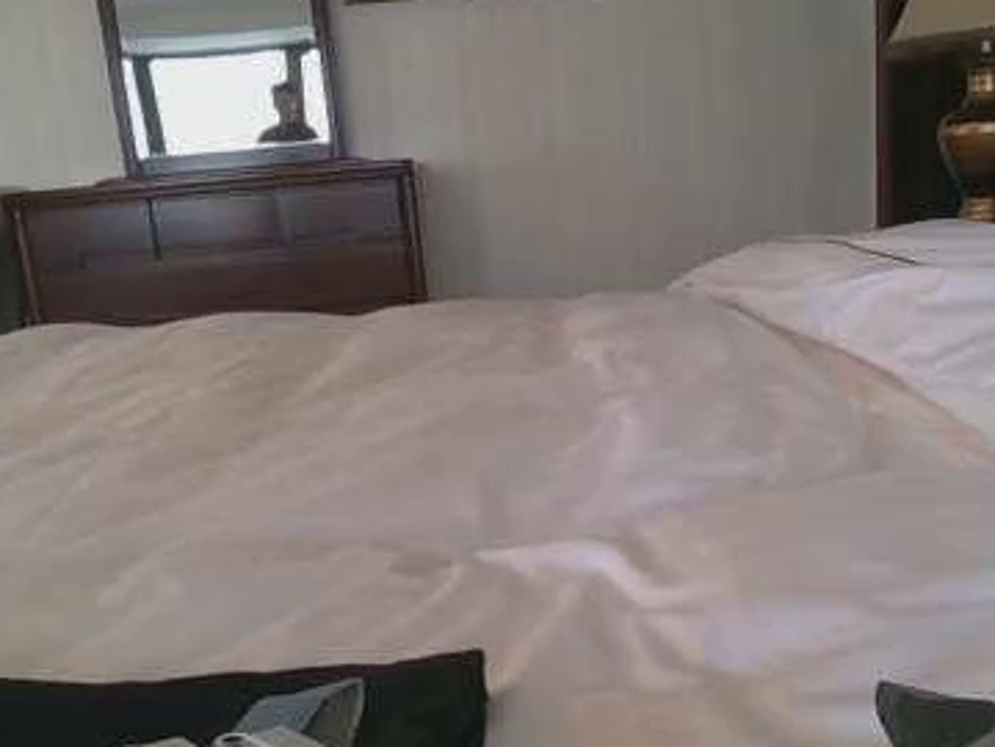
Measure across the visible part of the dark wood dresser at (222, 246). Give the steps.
True size ~ 114.9 cm
Opposite edges: (23, 264), (419, 230)
Size in pixels = sqrt((419 - 23)**2 + (264 - 230)**2) = 397 px
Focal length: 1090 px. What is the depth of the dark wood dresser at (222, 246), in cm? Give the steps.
Depth = focal length * true size / size in pixels = 1090 * 114.9 / 397 = 315.5 cm
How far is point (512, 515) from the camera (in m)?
0.671
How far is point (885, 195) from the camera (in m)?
3.641
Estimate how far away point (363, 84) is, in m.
3.527
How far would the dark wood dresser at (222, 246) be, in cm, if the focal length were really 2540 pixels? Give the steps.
Depth = focal length * true size / size in pixels = 2540 * 114.9 / 397 = 735.1 cm
